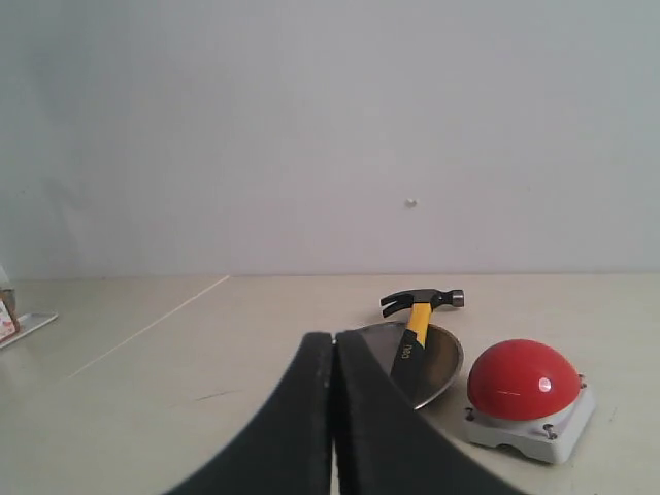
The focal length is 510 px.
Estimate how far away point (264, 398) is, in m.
0.630
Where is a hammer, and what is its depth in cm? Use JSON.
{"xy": [423, 301], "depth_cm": 67.7}
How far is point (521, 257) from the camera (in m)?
0.723
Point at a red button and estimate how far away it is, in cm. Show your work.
Position in the image: (521, 381)
Endpoints: (524, 339), (524, 420)
Size in pixels = 420 - 339 = 81 px
True size ≈ 7.0 cm
Depth = focal length · true size / size in pixels = 510 · 7.0 / 81 = 44.1 cm
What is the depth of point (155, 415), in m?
0.673
